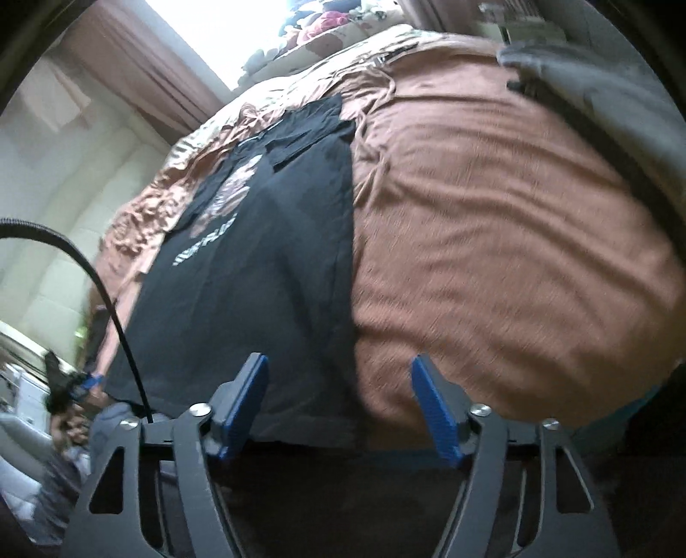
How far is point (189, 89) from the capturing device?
1.212 metres

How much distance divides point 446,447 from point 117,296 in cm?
100.3

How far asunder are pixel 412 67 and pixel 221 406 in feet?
1.996

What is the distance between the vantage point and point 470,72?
295 mm

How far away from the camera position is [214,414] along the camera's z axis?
7.1cm

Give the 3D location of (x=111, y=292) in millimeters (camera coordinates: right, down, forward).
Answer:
(-780, 12, 706)

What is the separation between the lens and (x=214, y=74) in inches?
46.94

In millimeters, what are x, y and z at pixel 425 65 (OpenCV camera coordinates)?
(171, -437, 384)

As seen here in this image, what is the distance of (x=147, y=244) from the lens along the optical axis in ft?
2.606

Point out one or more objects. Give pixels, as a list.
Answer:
- grey garment [600, 82]
- black cable [103, 292]

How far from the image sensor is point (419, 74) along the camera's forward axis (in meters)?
0.384

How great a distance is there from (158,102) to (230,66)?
0.563m

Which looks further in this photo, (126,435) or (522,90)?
(522,90)

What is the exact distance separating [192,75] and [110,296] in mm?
1456

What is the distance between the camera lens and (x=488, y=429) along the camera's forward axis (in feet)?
0.208

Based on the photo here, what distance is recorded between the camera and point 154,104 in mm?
1264

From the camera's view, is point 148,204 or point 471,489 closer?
point 471,489
